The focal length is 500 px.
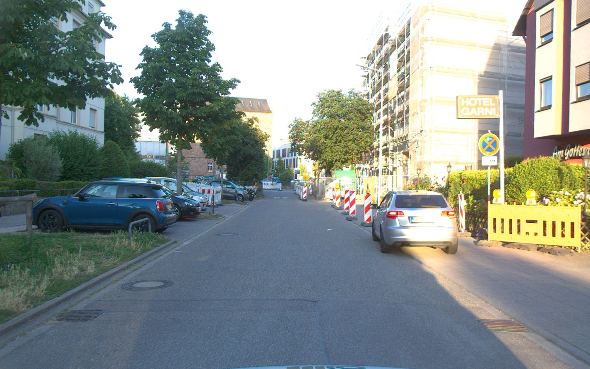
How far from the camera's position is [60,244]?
11357 mm

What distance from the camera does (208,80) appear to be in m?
22.3

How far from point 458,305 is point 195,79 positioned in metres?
15.3

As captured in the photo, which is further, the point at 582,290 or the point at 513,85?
the point at 513,85

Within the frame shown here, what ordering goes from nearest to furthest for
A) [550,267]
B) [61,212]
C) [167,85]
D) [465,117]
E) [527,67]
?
[550,267]
[61,212]
[465,117]
[167,85]
[527,67]

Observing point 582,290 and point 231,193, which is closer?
point 582,290

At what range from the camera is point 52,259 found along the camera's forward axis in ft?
28.6

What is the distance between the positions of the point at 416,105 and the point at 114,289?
29601mm

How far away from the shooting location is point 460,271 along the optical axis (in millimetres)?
9424

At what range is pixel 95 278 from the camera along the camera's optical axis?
7773 mm

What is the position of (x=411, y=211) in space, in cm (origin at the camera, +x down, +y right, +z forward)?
(63, 244, 1090)

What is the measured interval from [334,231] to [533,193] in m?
6.26

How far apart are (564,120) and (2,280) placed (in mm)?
21129

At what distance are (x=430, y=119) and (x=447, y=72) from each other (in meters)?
3.67

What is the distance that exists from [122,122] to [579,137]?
160 ft

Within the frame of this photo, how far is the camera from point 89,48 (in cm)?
790

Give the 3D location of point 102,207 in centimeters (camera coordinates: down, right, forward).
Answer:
(66, -529, 1330)

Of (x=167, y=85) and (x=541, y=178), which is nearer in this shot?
(x=541, y=178)

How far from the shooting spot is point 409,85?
119 ft

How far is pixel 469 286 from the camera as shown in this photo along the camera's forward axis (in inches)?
316

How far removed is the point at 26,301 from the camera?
5.97 m

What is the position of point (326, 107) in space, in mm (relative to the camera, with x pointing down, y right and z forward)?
(-6884, 2566, 48230)

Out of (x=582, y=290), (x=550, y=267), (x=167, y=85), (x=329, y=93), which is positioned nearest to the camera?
(x=582, y=290)
